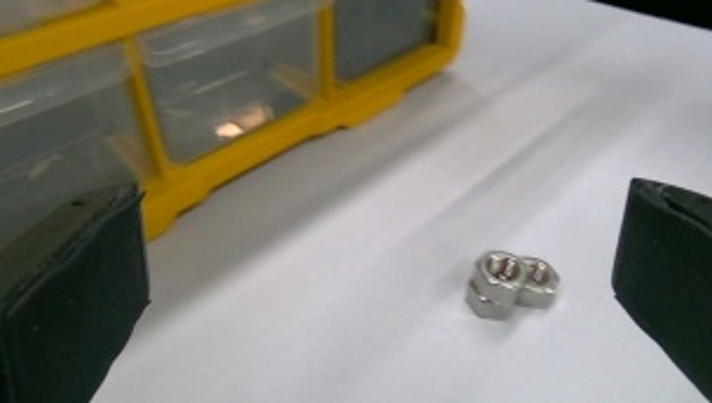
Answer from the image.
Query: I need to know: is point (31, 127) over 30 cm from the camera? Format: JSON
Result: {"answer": false}
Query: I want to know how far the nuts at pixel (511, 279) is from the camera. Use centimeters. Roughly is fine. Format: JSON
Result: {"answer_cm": 24}
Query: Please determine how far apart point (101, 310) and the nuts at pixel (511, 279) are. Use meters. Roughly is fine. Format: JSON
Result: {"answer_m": 0.19}
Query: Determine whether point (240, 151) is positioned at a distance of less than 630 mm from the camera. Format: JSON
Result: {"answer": true}
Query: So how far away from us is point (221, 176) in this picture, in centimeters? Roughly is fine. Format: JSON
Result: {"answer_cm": 29}
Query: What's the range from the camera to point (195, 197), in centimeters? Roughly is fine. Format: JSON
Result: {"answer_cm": 28}
